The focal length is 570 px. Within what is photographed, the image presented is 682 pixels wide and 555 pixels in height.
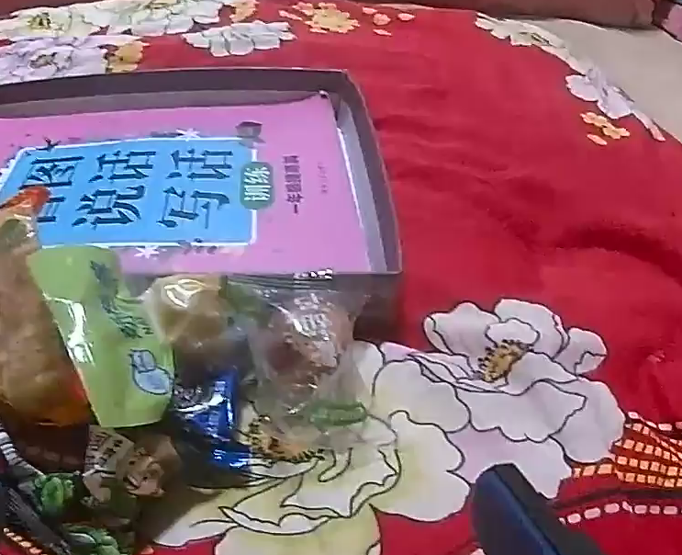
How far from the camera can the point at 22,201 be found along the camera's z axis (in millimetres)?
208

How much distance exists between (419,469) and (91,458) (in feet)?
0.382

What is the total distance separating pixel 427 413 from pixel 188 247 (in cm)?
15.1

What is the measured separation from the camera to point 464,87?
1.480ft

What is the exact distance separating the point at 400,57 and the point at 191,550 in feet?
1.420

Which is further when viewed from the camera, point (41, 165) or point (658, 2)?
point (658, 2)

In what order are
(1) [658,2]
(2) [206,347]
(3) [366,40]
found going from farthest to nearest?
(1) [658,2]
(3) [366,40]
(2) [206,347]

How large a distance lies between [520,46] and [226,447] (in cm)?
52.3

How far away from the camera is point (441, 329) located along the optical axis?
25.6cm

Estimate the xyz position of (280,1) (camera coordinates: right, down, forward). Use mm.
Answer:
(-58, -313, 583)

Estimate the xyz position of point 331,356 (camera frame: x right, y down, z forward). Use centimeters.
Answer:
(-0.3, 2.8, 19.9)

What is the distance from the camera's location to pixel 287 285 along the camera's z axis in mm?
222

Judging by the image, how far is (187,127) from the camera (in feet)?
1.264

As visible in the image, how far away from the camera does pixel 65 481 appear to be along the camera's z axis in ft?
0.522

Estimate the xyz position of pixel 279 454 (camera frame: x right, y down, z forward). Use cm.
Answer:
(-2.2, 6.5, 20.1)

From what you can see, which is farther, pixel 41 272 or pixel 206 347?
pixel 206 347

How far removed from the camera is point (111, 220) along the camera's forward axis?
0.298 m

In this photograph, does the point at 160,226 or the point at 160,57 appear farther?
the point at 160,57

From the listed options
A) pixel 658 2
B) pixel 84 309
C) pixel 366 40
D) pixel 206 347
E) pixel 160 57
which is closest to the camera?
pixel 84 309

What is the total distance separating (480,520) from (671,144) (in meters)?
0.446

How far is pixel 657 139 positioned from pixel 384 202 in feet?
1.001

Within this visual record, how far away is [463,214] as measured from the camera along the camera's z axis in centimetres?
33.0

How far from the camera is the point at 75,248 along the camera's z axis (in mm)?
195
